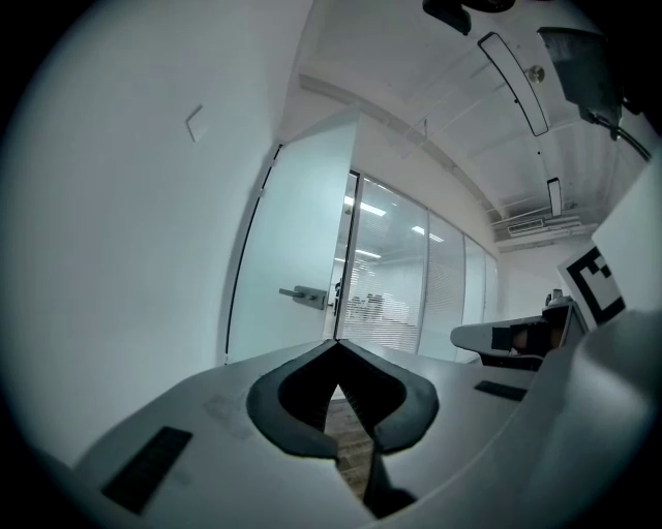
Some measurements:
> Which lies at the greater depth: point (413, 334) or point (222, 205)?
Point (413, 334)
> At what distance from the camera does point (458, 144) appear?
1638 mm
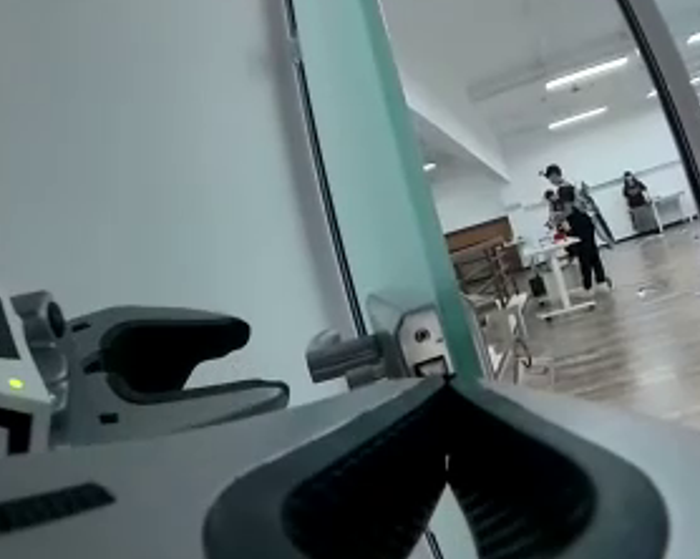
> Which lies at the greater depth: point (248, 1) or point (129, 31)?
Point (248, 1)
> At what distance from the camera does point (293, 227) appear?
1017 mm
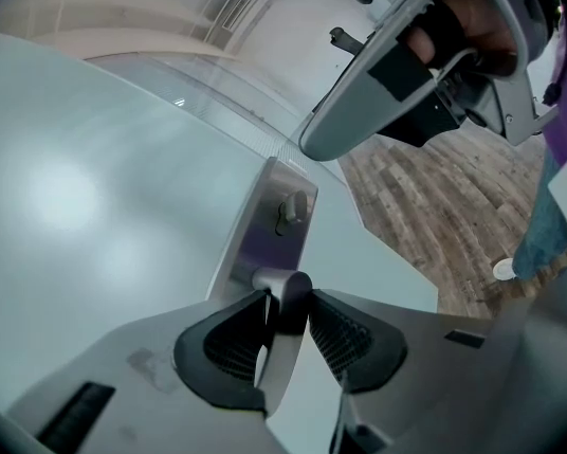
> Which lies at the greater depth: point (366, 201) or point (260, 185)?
Point (366, 201)
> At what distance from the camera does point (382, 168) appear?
1211 mm
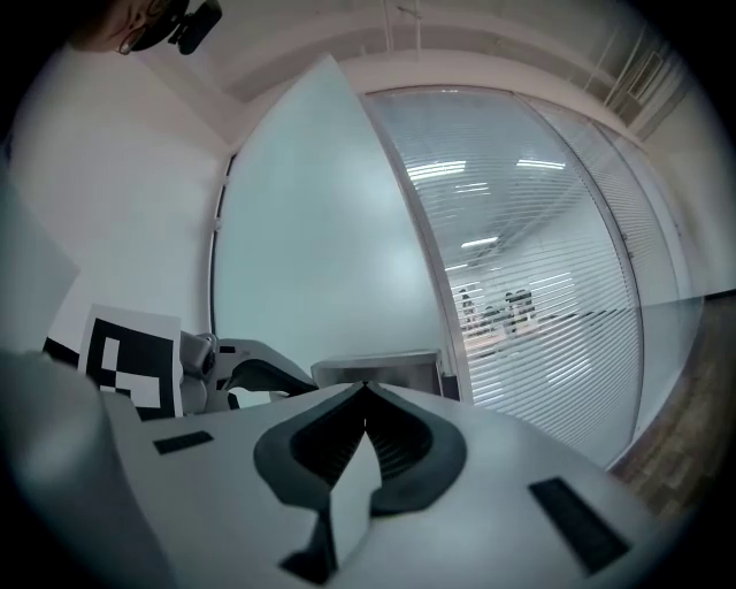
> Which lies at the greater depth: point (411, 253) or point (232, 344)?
Point (411, 253)
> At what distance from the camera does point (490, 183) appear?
503 mm
